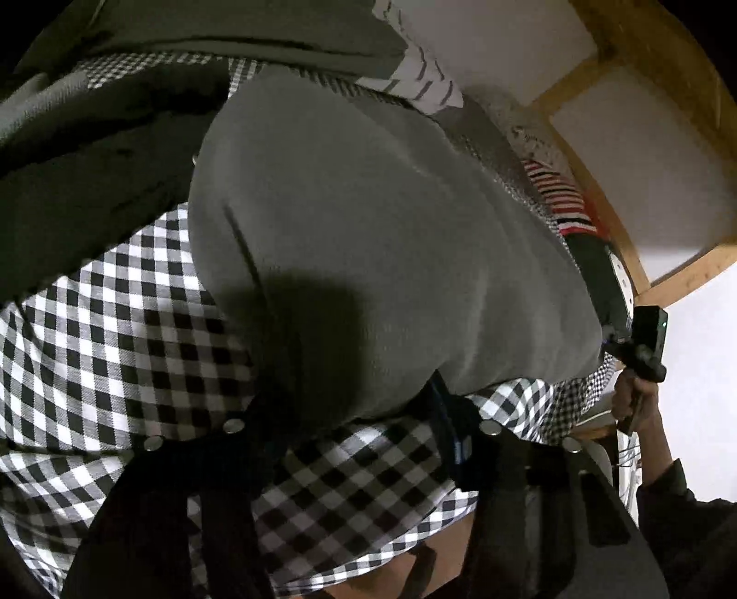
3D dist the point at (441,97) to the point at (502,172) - 265 mm
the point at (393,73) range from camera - 352 mm
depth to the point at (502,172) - 592 mm
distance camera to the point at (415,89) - 393 mm
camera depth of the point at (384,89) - 372 mm
